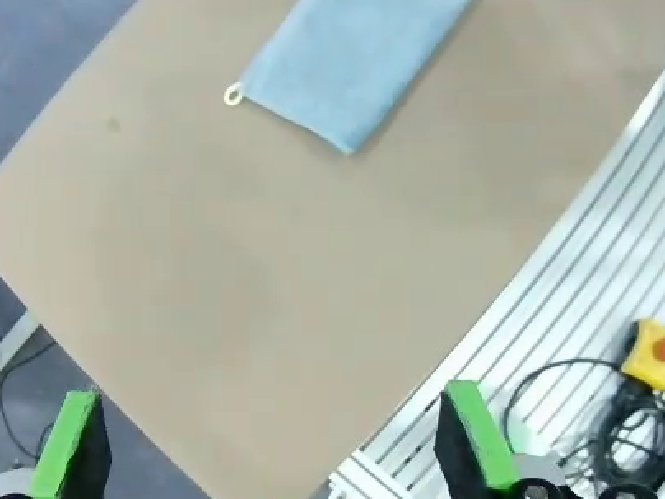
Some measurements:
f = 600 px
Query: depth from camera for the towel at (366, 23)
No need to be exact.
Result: Looks like 712mm.
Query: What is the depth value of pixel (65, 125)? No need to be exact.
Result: That's 733mm.
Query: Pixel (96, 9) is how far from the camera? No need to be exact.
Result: The camera is 1695mm from pixel (96, 9).
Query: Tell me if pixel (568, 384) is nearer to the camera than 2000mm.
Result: yes
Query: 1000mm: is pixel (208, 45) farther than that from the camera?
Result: no
